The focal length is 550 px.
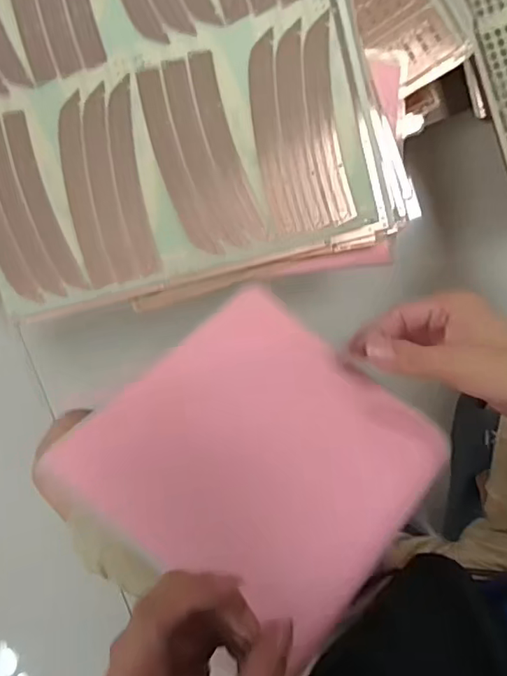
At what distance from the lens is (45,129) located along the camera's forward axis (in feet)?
1.491

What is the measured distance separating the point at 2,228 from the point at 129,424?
21.8 cm

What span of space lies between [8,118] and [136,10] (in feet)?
0.452

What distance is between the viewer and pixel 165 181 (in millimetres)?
446

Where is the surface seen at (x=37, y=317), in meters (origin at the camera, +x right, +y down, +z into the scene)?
(-0.188, -0.018, 0.476)

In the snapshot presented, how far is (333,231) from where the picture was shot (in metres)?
0.432

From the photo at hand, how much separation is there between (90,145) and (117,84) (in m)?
0.053

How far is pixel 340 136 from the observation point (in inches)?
16.72

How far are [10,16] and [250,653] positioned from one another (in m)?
0.495

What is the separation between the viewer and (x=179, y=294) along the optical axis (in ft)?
1.608

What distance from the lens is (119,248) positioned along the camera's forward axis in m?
0.460

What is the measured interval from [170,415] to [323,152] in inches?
9.23

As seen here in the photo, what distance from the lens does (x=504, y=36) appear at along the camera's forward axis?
51.5cm

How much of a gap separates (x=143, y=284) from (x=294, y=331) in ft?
0.457

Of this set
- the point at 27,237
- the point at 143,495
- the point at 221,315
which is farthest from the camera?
the point at 27,237

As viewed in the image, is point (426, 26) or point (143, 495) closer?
point (143, 495)

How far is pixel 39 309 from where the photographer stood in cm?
47.3

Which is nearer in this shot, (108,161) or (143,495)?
(143,495)

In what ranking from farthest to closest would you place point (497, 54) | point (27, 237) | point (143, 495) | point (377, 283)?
point (377, 283) → point (497, 54) → point (27, 237) → point (143, 495)

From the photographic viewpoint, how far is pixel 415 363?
0.347m

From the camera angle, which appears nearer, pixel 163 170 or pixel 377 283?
pixel 163 170

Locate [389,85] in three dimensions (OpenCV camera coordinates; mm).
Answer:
(116, -216, 465)

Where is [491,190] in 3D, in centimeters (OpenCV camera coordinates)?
(30.2, -18.7, 68.7)
